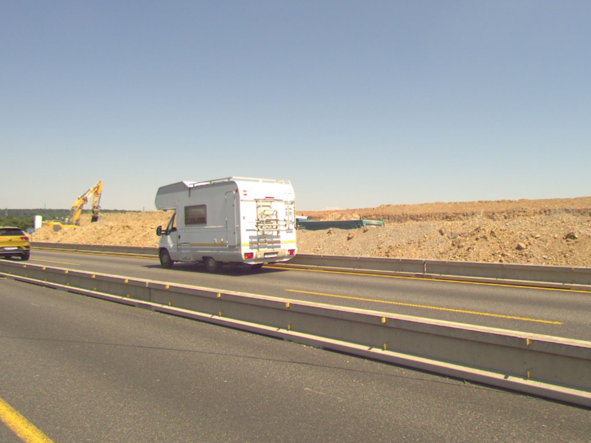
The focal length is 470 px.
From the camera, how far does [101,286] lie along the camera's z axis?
1003 cm

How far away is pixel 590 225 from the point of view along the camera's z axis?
33.3 m

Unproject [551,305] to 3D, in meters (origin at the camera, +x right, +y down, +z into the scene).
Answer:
(4.51, 1.44, 7.99)

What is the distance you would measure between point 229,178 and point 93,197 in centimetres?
5679

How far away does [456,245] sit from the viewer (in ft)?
60.2

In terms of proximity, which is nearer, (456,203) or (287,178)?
(287,178)

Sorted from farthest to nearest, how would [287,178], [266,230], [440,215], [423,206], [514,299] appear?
[423,206] > [440,215] > [287,178] > [266,230] > [514,299]

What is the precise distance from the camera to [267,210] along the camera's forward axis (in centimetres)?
1314

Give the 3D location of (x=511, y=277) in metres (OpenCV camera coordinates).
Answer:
(5.14, 1.31, 10.84)

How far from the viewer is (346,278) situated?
1269 centimetres

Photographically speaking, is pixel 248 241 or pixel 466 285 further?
pixel 248 241

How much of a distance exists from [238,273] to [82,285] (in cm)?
463

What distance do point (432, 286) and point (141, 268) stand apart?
11471 mm

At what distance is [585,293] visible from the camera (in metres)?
9.22

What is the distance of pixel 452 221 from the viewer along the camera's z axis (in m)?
42.1

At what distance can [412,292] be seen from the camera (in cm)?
1009

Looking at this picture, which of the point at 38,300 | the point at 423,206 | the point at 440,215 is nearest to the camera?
the point at 38,300

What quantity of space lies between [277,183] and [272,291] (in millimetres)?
3886

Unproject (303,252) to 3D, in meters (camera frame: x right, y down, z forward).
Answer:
(0.25, 0.90, 14.03)

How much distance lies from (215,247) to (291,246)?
244cm

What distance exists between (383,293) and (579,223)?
31.2 meters

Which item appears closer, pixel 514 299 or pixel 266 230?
pixel 514 299

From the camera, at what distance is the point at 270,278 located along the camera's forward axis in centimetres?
1331
